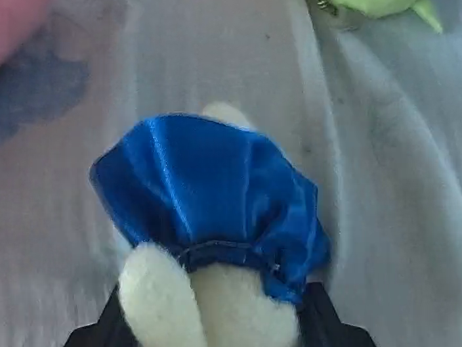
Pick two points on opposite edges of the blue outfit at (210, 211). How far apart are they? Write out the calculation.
True span ≈ 3.9 cm
Opposite edges: (191, 270), (238, 128)
Span in the image = √((238 − 191)² + (270 − 128)²) = 150 px
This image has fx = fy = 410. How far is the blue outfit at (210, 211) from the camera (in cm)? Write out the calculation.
Depth = focal length × true span ÷ span in the image = 410 × 3.9 ÷ 150 = 10.7 cm
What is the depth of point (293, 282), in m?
0.101
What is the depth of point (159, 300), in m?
0.091
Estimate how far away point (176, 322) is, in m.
0.091
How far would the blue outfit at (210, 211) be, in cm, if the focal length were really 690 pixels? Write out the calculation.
Depth = focal length × true span ÷ span in the image = 690 × 3.9 ÷ 150 = 17.9 cm
